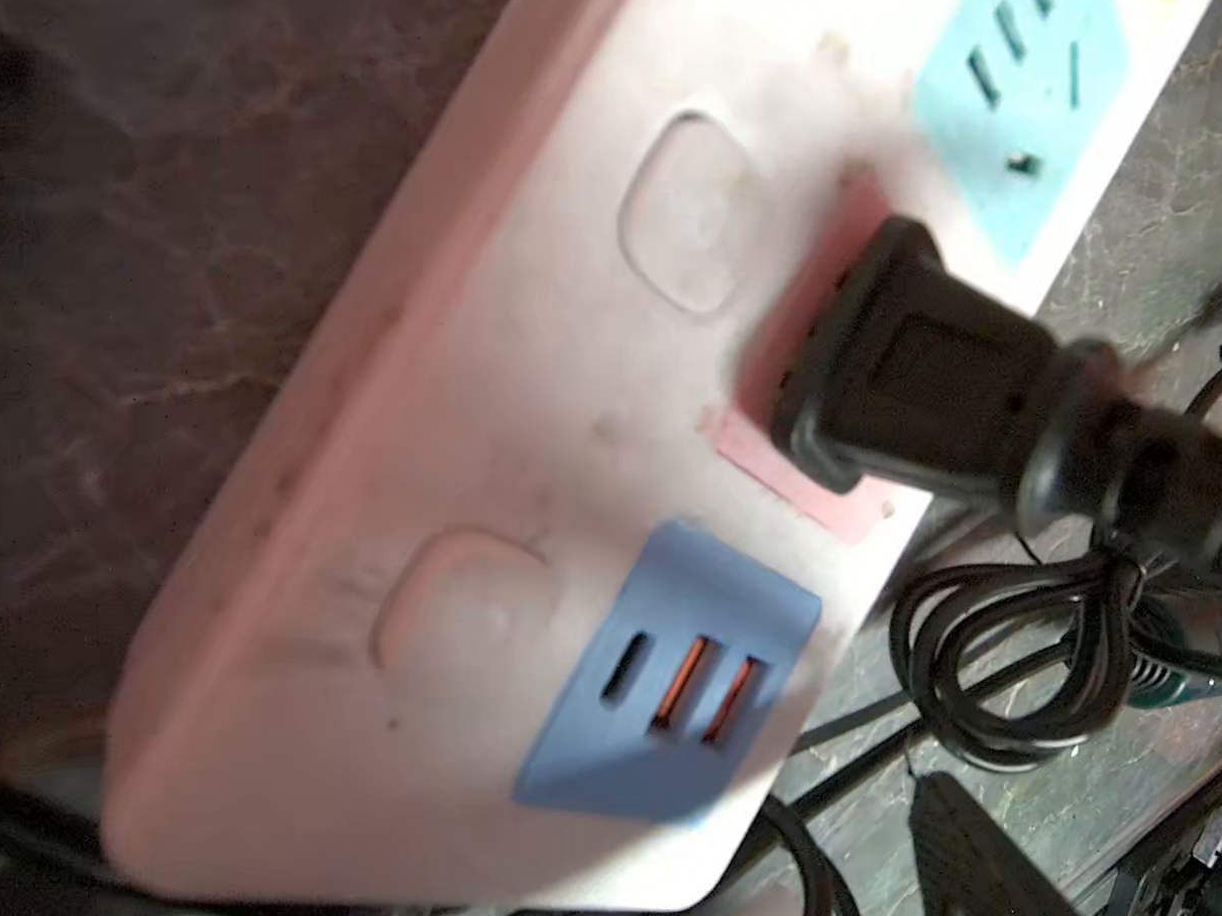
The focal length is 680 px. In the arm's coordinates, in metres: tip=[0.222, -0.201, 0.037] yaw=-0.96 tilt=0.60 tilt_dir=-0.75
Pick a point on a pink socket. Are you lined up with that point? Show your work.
Pink socket: pixel (804, 473)
Going straight down, the gripper lands at: (675, 811)
Gap right in the image ≈ 0.014 m
Gap up in the image ≈ 0.048 m
Image right, in the arm's axes = (cos(yaw), sin(yaw)) = (cos(-0.96), sin(-0.96)) = (0.574, -0.819)
Image up, in the arm's axes = (-sin(yaw), cos(yaw)) = (0.819, 0.574)
Move = gap right × image right + gap up × image up = 0.014 × (0.574, -0.819) + 0.048 × (0.819, 0.574) = (0.047, 0.016) m
Target = tip + move = (0.222, -0.201) + (0.047, 0.016) = (0.269, -0.185) m
Distance to move = √(0.047² + 0.016²) = 0.050 m
Lined up (within 0.02 m)? 0.050 ≥ 0.02, so no
